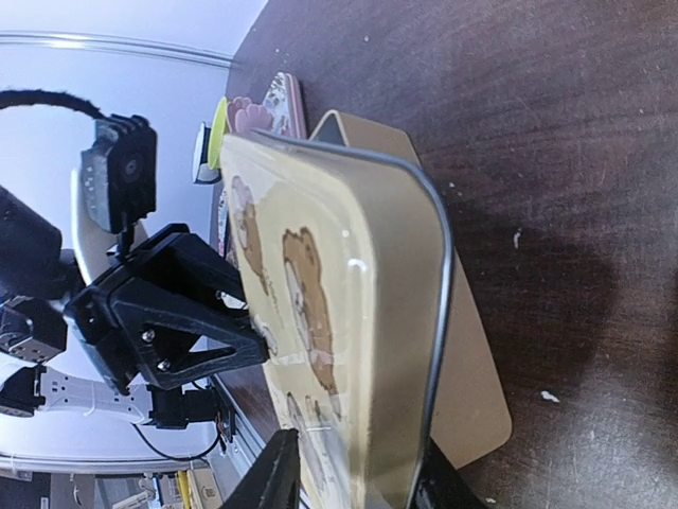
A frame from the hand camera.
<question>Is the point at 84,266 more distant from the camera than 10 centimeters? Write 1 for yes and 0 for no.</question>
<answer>1</answer>
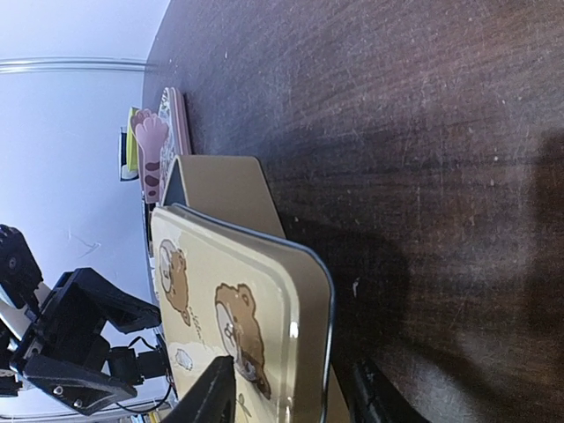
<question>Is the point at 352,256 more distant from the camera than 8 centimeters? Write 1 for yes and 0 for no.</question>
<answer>1</answer>
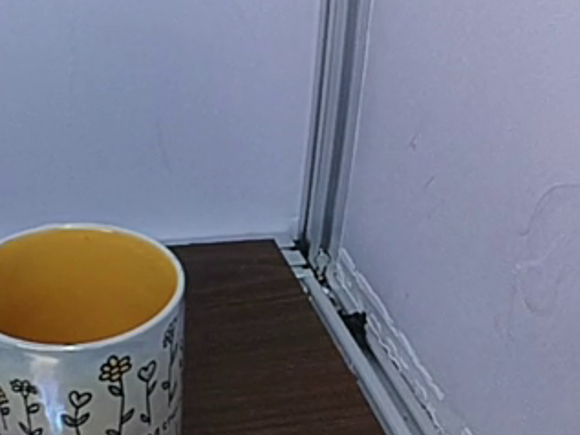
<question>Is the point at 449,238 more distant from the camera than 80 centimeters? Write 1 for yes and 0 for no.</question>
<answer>0</answer>
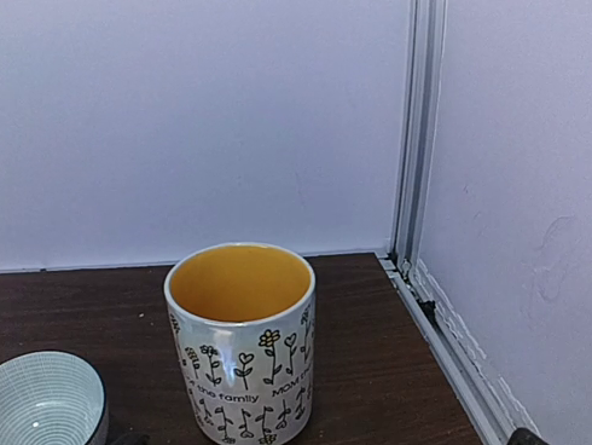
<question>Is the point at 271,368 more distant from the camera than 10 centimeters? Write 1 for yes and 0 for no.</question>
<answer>1</answer>
